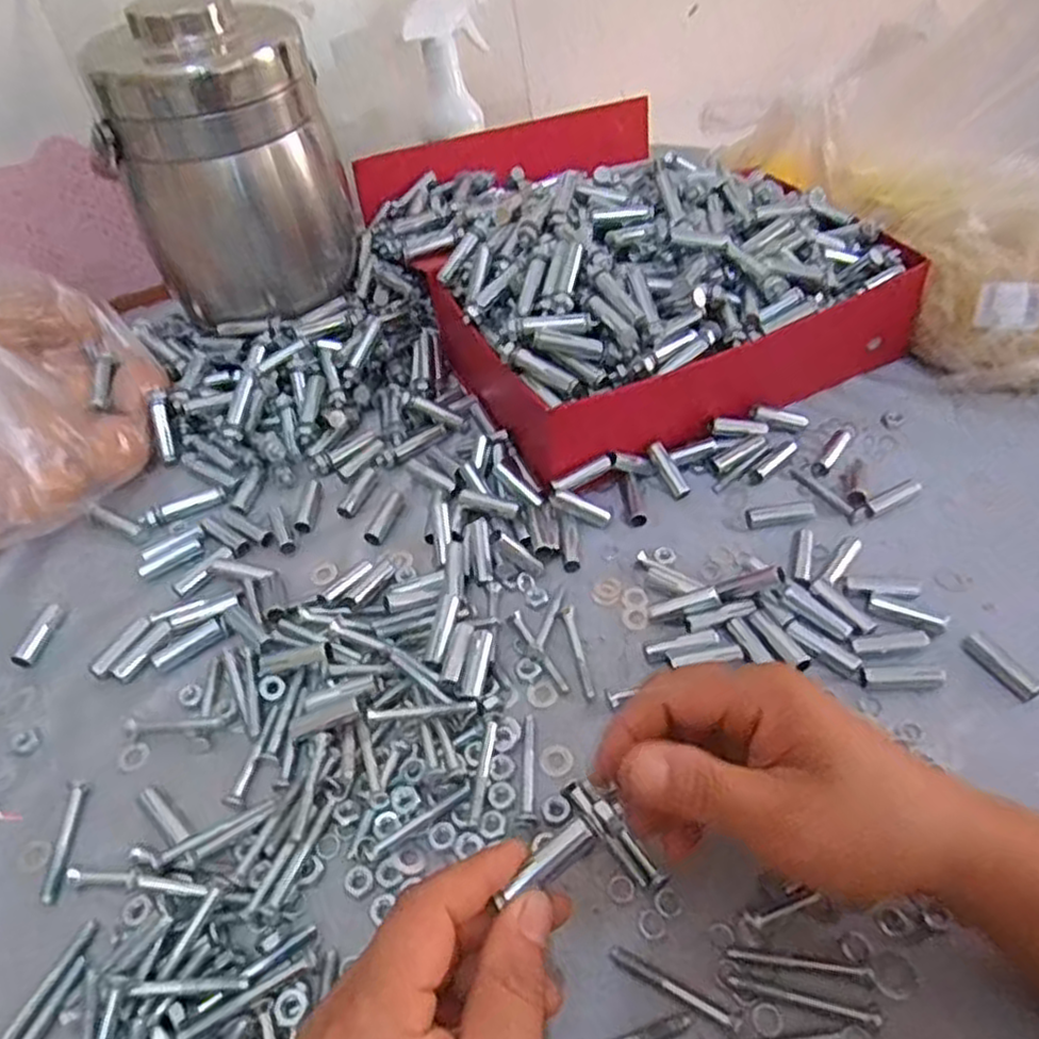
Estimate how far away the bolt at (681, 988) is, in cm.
31.1
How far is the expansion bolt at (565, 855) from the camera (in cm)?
28.3
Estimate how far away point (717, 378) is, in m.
0.557
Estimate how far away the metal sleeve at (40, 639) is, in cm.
45.5
